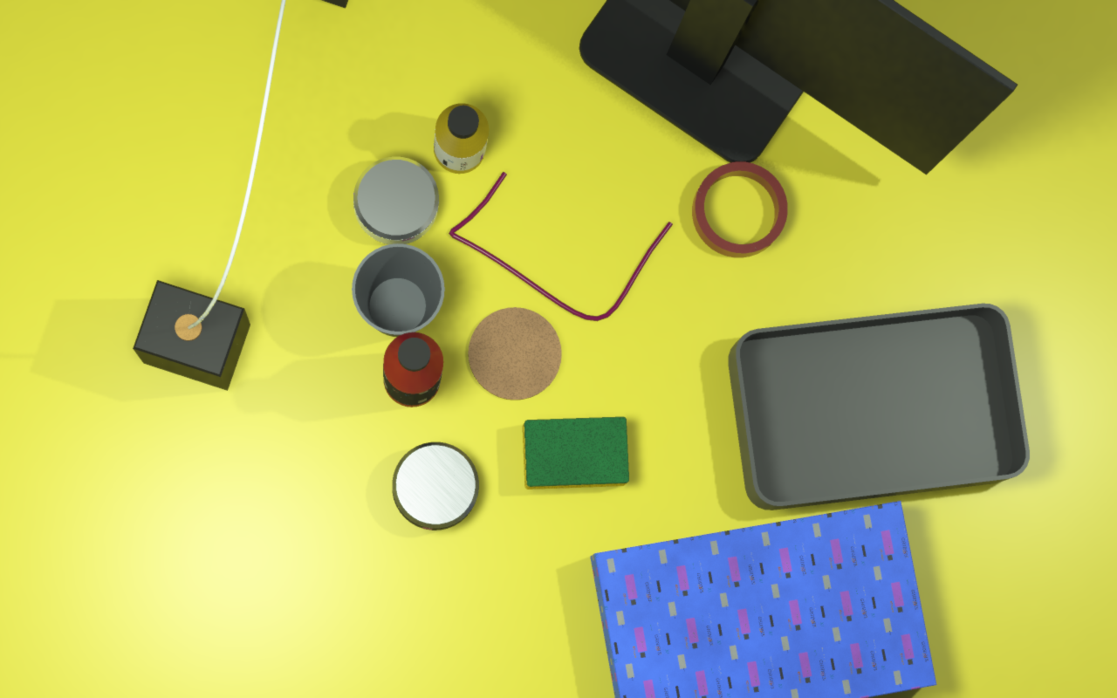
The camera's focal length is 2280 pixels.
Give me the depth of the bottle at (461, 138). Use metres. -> 2.21
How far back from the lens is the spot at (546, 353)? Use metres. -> 2.28
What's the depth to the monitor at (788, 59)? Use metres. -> 2.21
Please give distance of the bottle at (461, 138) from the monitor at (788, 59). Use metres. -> 0.33
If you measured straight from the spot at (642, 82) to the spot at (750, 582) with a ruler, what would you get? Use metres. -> 0.52
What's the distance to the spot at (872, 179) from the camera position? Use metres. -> 2.34
